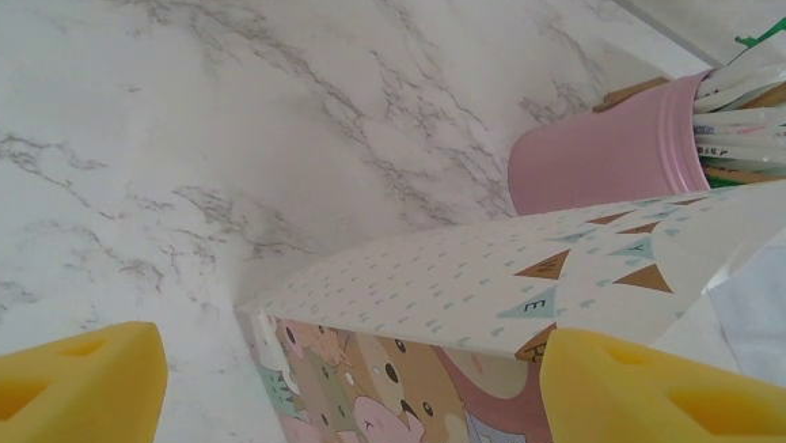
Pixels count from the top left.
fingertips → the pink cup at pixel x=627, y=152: 33 centimeters
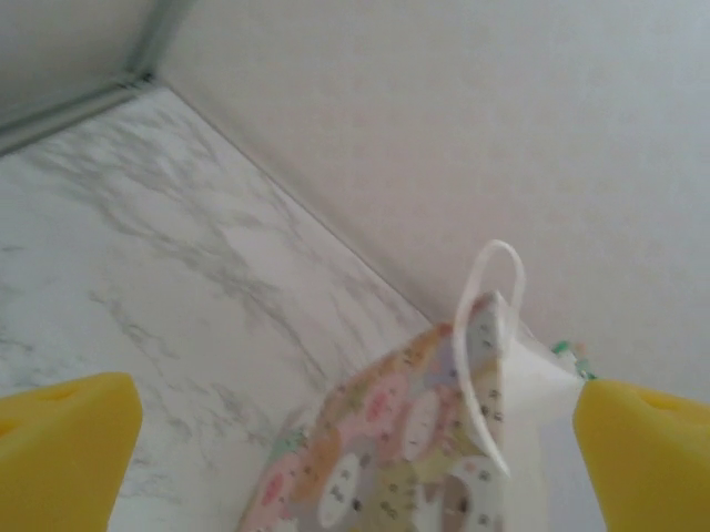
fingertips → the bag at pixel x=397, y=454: 20 centimeters
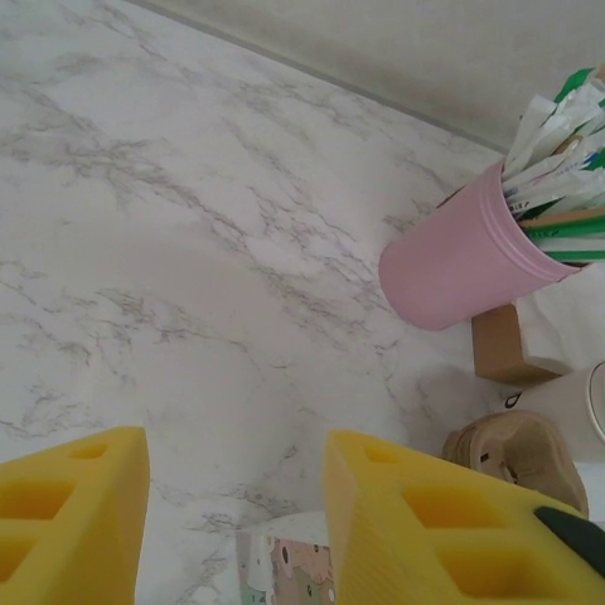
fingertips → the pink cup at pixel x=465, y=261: 37 centimeters
